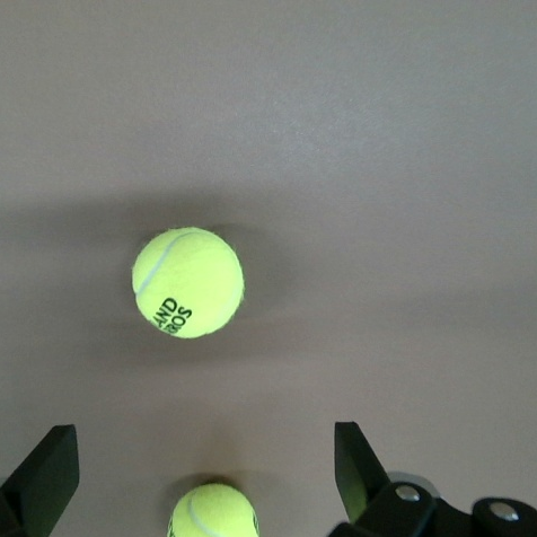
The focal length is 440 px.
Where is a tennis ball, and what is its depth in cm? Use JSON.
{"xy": [188, 282], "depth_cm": 24.9}
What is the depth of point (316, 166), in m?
0.282
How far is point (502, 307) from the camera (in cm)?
30.4
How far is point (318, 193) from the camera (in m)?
0.286
